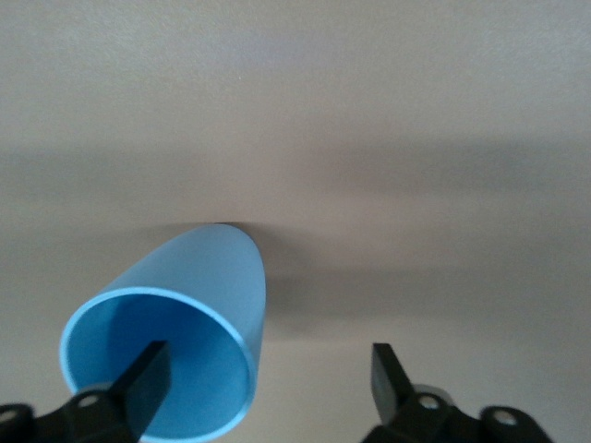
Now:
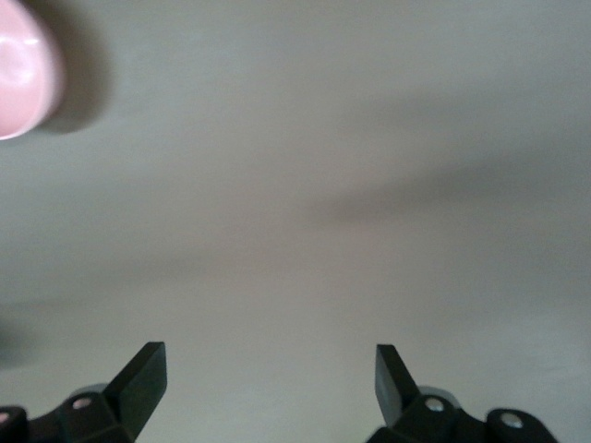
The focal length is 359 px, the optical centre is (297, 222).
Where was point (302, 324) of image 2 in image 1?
hidden
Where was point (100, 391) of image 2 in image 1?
on the gripper
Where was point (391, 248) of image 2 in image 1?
[297, 282]
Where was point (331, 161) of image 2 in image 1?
[204, 94]
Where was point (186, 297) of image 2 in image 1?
out of view
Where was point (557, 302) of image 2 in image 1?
[561, 424]
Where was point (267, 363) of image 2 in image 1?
hidden
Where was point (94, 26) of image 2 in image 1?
out of view
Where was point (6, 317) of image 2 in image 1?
out of view
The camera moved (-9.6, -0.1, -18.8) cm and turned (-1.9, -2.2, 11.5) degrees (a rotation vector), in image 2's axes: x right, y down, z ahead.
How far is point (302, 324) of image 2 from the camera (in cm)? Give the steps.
Same point in image 1: hidden, so can't triangulate
Depth by eye ≈ 47.3 cm
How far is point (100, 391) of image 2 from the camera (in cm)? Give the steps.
Same point in image 1: it moves with the camera, so can't triangulate
Depth by eye ≈ 11.3 cm
